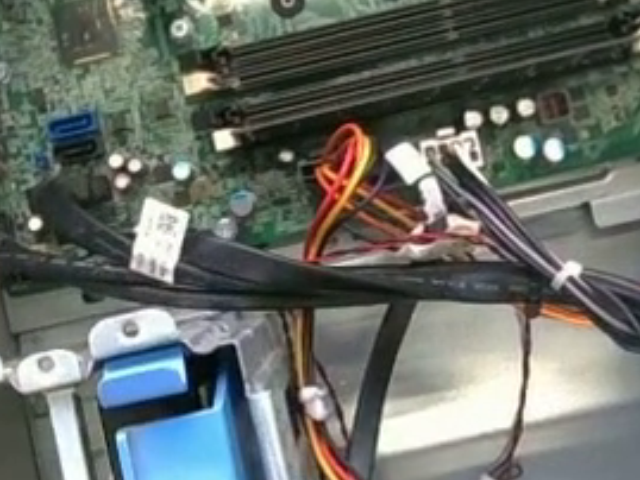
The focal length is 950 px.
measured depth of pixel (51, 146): 324 millimetres.
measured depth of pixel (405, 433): 341 millimetres.
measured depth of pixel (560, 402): 339 millimetres.
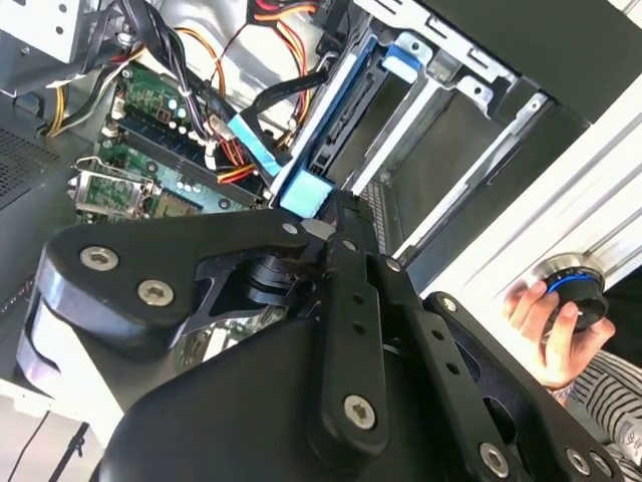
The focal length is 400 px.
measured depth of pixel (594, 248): 412 millimetres.
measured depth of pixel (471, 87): 182 millimetres.
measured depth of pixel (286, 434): 61 millimetres.
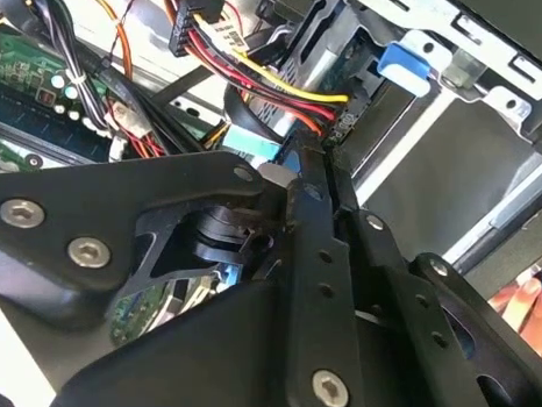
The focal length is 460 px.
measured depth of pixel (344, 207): 129 millimetres.
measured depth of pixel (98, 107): 243 millimetres.
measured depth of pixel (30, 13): 178 millimetres.
